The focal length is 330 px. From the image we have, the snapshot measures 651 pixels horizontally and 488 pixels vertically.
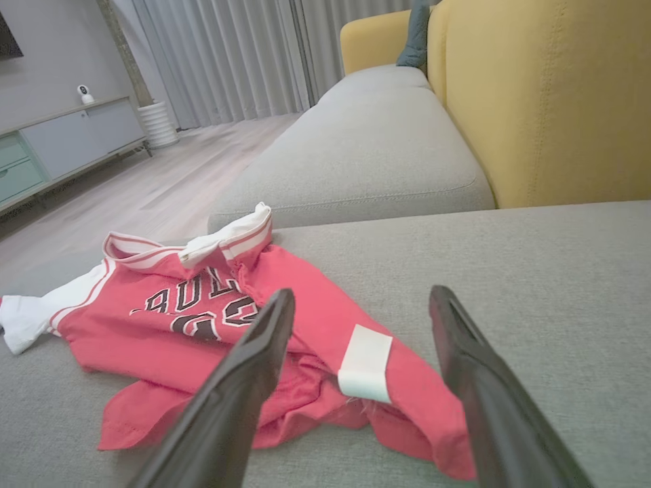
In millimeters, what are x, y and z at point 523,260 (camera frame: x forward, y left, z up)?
(282, -177, -14)

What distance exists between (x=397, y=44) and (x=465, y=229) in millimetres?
2492

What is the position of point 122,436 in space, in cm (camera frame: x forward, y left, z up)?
(20.2, 12.4, -11.7)

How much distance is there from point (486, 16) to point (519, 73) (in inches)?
10.59

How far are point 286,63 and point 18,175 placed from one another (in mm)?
2464

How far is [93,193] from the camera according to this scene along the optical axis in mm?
2391

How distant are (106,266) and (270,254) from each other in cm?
25.9

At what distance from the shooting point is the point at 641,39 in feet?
1.160

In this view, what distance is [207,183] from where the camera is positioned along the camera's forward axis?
2064 millimetres

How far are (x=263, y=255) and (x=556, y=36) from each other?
1.445 ft

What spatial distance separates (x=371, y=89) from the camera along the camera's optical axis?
1532mm

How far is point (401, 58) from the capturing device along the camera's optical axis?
2.164 metres

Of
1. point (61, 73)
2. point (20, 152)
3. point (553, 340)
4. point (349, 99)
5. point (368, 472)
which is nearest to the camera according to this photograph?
point (368, 472)

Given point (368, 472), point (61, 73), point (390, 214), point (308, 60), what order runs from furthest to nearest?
1. point (308, 60)
2. point (61, 73)
3. point (390, 214)
4. point (368, 472)

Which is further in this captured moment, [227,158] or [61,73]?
[61,73]

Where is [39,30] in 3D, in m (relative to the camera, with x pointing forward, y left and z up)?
(2.585, 2.054, 1.535)

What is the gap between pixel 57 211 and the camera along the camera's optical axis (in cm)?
218.5

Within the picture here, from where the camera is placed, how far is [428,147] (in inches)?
27.23

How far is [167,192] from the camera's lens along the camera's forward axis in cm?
206.8

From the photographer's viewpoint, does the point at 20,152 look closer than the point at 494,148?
No

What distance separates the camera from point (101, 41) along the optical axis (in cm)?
308.1

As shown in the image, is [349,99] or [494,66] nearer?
[494,66]

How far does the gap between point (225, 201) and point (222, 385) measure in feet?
2.162
